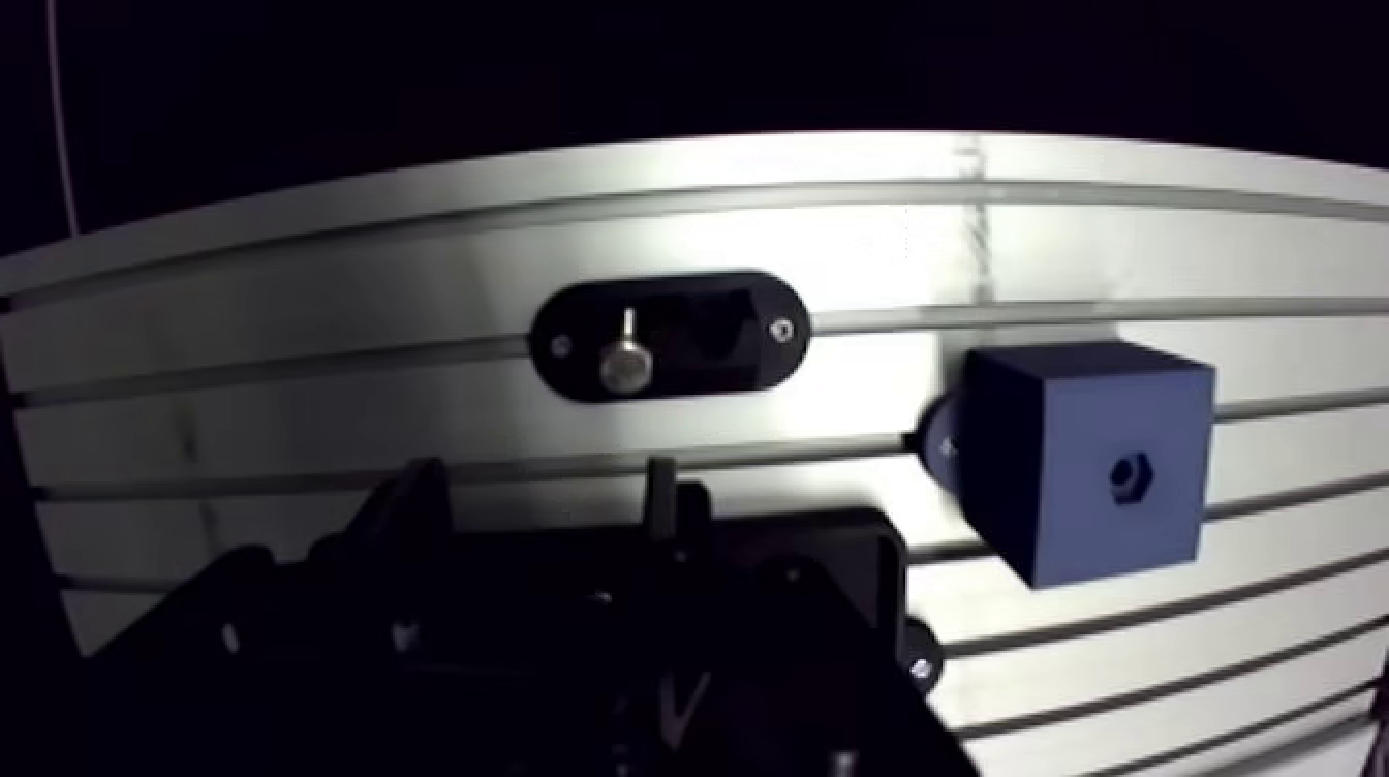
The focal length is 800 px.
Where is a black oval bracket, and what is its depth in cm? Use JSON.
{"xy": [683, 335], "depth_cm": 28.5}
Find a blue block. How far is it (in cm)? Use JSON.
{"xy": [1088, 414], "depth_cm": 23.8}
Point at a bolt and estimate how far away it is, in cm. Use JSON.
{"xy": [784, 329], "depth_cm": 29.1}
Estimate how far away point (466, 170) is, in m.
0.28
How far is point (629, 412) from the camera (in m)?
0.31
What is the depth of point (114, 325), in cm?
29.3
